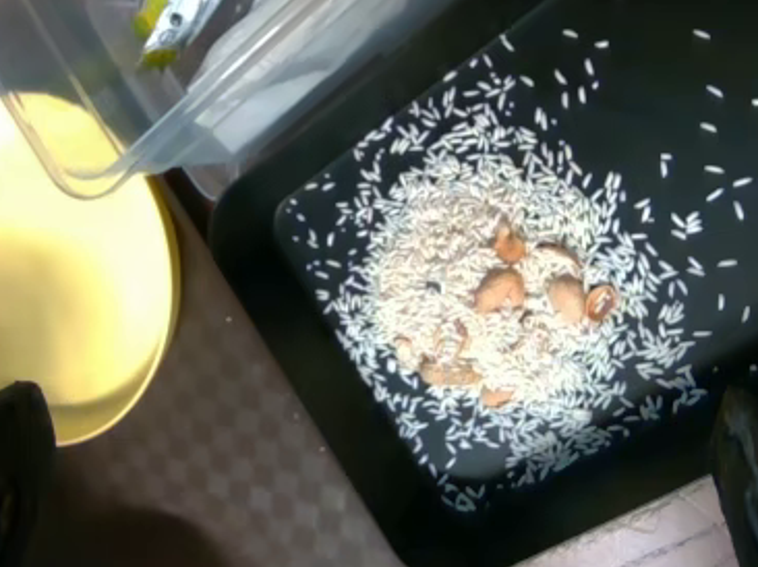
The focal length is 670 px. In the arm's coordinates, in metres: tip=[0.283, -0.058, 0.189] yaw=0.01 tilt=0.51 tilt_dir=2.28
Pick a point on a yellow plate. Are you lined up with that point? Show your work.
Yellow plate: at (36, 265)
Where the gripper would land: (534, 266)
Gap right in the image ≈ -0.268 m
Gap up in the image ≈ -0.015 m
Image right, in the arm's axes = (cos(yaw), sin(yaw)) = (cos(0.01), sin(0.01)) = (1.000, 0.010)
Image up, in the arm's axes = (-sin(yaw), cos(yaw)) = (-0.010, 1.000)
Move = gap right * image right + gap up * image up = -0.268 * (1.000, 0.010) + (-0.015) * (-0.010, 1.000) = (-0.268, -0.018) m
Goal = tip + move = (0.283, -0.058) + (-0.268, -0.018) = (0.015, -0.076) m
Length of the move = sqrt((-0.268)^2 + (-0.018)^2) = 0.269 m
Lined up (within 0.02 m)? 0.269 >= 0.02, so no
